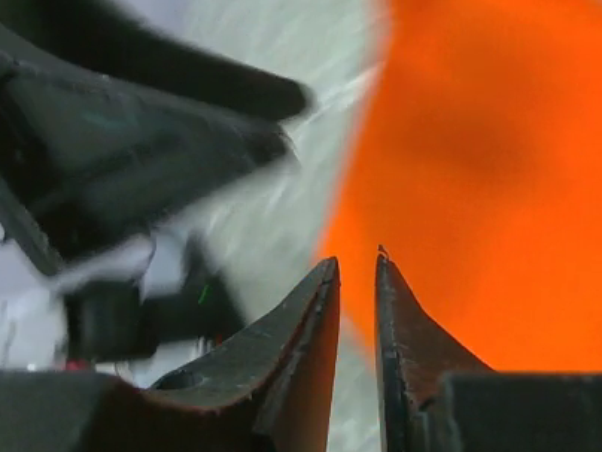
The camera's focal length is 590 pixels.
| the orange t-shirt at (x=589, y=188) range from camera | 19.3 centimetres |
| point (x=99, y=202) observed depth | 19.2 centimetres |
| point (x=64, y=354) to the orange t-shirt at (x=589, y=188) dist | 46.0 centimetres |
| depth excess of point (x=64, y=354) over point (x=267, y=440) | 46.0 centimetres |
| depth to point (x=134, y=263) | 59.3 centimetres |
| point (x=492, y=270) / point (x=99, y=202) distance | 15.3 centimetres |
